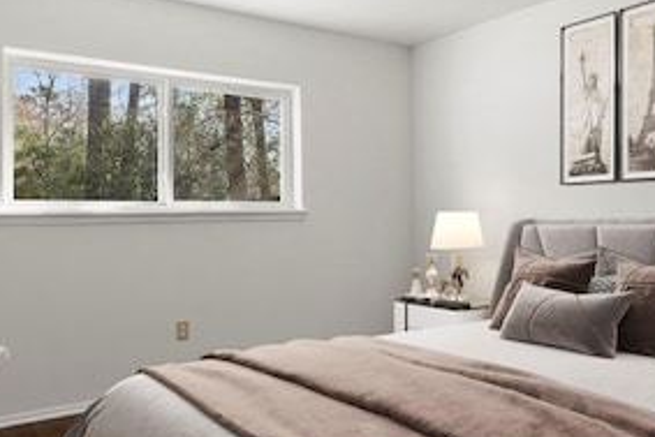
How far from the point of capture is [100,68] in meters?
4.34

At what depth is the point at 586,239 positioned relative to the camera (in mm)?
3759

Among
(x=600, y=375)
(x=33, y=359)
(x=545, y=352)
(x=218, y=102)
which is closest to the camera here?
(x=600, y=375)

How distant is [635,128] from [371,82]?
2.11 meters

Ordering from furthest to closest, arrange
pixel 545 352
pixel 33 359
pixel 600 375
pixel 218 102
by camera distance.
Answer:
pixel 218 102 → pixel 33 359 → pixel 545 352 → pixel 600 375

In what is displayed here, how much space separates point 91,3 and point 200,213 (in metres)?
1.38

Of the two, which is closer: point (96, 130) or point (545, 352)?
point (545, 352)

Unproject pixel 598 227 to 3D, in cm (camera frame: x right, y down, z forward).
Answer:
(148, 5, 372)

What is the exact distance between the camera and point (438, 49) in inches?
205

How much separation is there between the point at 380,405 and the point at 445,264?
10.6 feet

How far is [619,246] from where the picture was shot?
3552 millimetres

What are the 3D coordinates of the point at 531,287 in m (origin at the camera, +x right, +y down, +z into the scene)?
(0.96, 0.33, 3.21)

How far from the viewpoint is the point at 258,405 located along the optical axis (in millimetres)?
2122

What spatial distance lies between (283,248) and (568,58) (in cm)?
224

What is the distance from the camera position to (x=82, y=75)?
4.35 meters

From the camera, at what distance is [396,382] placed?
216 centimetres

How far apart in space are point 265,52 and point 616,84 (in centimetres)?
230

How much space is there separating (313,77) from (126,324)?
210cm

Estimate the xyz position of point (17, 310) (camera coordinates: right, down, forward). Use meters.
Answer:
(-1.67, 0.50, 3.99)

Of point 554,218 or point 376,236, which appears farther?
point 376,236

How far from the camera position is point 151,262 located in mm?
4393

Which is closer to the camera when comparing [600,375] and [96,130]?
[600,375]
